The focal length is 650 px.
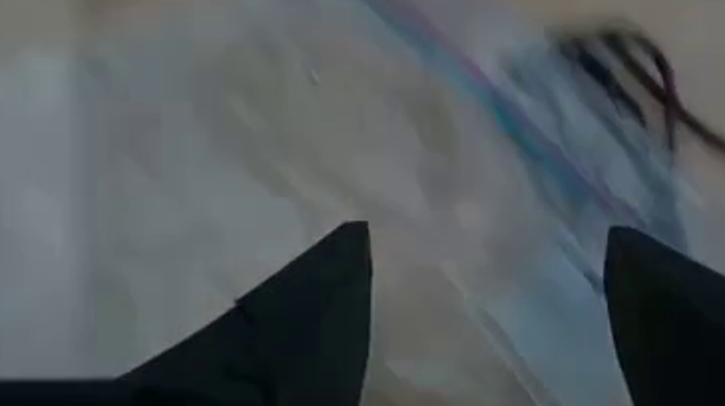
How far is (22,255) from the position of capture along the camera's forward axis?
14.5cm

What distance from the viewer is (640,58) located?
0.533 ft

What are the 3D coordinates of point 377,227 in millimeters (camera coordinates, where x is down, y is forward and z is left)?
(5, 146, -4)

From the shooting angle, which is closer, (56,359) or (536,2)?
(56,359)

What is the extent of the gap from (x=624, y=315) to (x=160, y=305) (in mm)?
93

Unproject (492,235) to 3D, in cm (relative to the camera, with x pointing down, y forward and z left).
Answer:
(0.7, 14.6, -3.0)

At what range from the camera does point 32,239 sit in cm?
14.6

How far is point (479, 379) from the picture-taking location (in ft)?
0.442

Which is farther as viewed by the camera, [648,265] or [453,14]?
[453,14]

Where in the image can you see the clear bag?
[178,182]

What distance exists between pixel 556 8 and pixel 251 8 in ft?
0.267

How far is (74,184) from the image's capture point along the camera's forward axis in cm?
15.0

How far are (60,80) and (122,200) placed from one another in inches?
1.43

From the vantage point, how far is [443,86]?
16.0 centimetres

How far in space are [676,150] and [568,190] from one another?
3.1cm

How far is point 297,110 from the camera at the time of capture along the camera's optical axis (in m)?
0.157

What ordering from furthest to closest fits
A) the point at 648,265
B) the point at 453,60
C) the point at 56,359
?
the point at 453,60
the point at 56,359
the point at 648,265

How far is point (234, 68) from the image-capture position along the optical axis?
0.530ft
